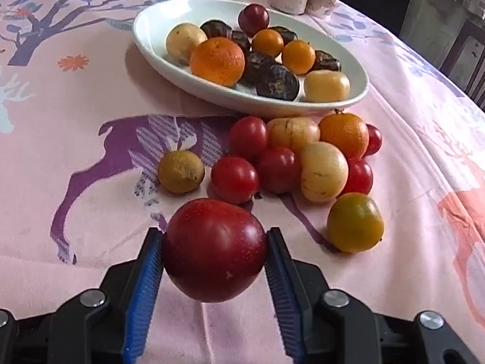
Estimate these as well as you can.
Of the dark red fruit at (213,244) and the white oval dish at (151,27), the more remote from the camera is the white oval dish.
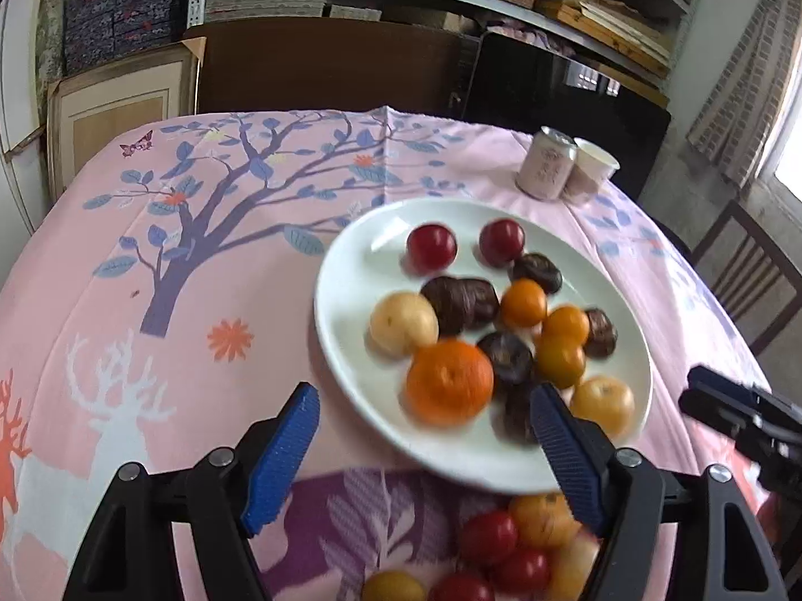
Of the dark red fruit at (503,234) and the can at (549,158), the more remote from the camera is the can.
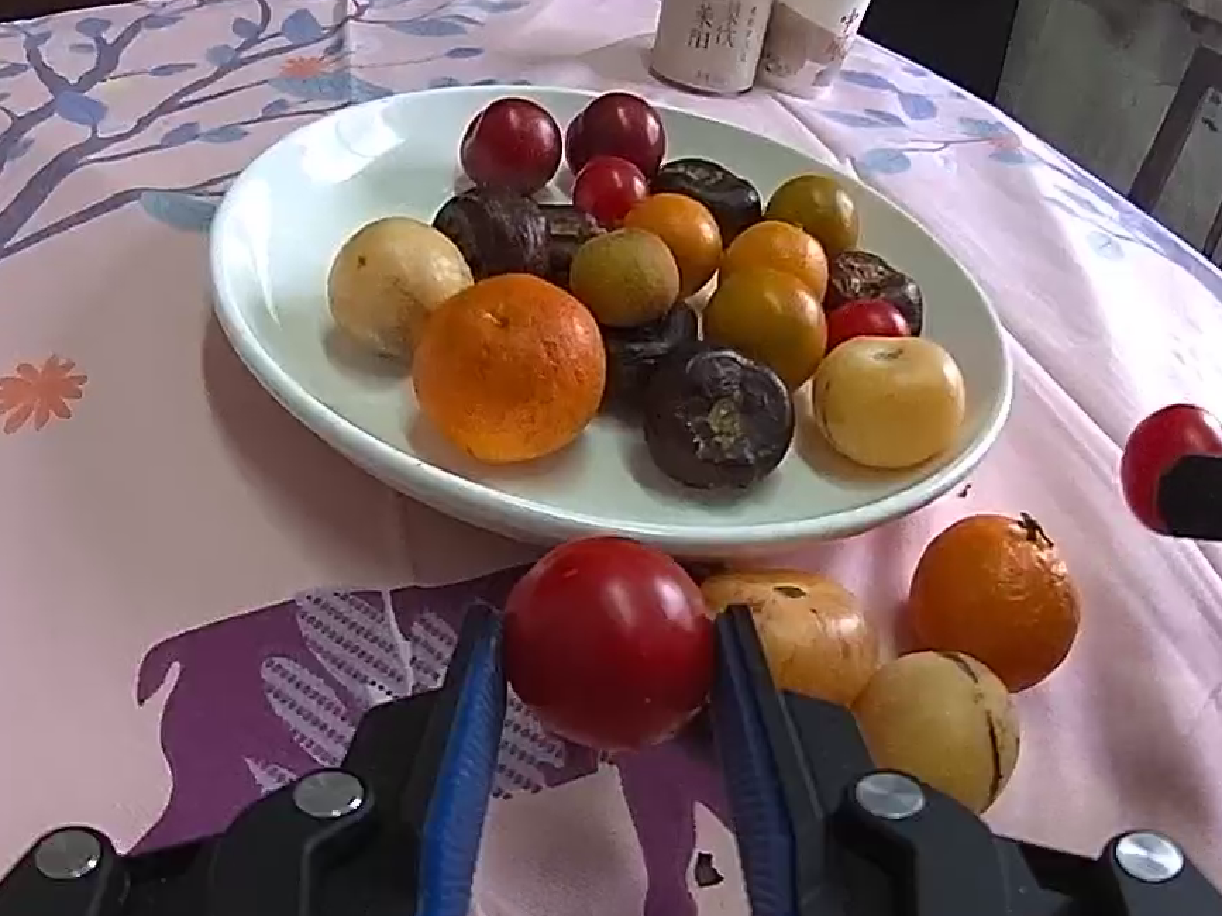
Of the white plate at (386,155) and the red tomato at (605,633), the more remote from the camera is the white plate.
